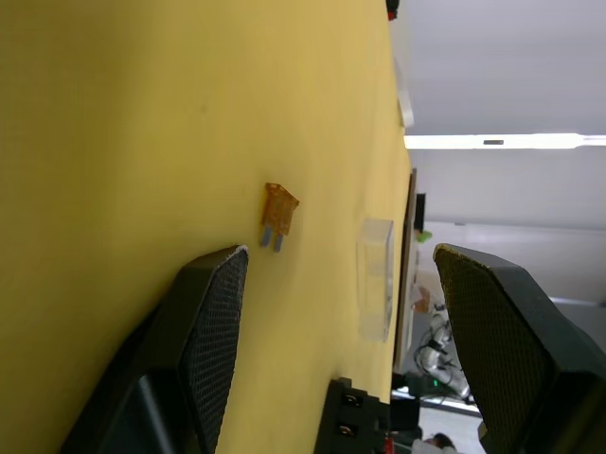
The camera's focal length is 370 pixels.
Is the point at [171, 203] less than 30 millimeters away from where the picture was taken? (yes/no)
no

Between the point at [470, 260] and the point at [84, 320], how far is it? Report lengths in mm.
about 76 millimeters

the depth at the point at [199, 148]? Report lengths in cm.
about 8.8 centimeters

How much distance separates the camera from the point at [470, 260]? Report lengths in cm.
about 8.1 centimeters

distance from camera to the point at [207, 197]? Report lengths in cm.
about 9.2 centimeters

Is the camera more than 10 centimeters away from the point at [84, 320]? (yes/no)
no

